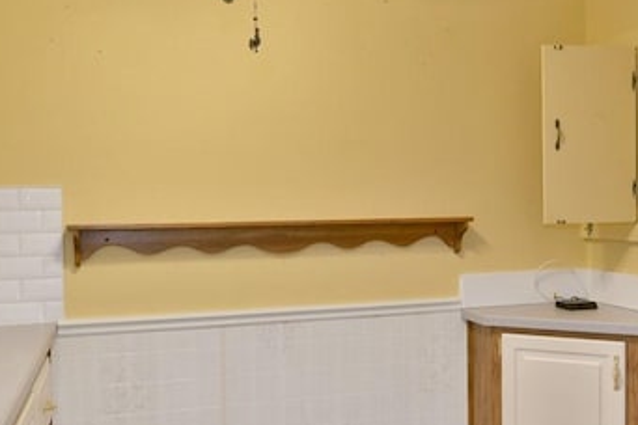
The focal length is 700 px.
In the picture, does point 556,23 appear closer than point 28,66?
No

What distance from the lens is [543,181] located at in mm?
2703

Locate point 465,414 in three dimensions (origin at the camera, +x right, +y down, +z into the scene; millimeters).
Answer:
(601, 828, 2804)

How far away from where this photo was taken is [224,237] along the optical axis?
2.59m

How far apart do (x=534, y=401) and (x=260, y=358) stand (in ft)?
3.42

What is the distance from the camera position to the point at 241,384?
261cm

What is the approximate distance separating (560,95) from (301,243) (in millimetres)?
1152

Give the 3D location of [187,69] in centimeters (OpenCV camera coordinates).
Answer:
(-47, -52, 259)

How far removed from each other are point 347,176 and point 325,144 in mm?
151

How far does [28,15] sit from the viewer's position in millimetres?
2481

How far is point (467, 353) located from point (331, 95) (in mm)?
1173

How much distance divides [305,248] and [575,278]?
1.21 metres

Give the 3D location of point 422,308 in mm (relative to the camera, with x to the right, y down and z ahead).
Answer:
(418, 385, 2770)

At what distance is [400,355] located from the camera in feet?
9.02

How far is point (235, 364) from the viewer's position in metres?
2.61

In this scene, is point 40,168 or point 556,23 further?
point 556,23

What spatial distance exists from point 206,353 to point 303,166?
2.56 ft

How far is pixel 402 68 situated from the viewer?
2.79 metres

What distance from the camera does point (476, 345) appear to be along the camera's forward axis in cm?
275

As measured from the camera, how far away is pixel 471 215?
2855mm
